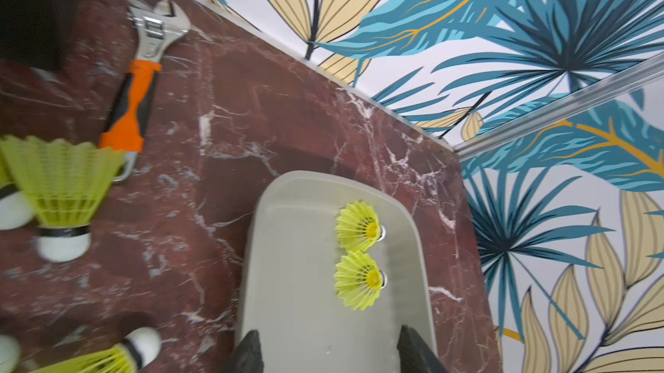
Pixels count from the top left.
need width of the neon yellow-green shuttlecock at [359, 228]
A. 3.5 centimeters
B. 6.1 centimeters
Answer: B. 6.1 centimeters
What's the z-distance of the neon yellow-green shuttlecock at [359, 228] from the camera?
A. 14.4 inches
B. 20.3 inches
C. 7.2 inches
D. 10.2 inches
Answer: A. 14.4 inches
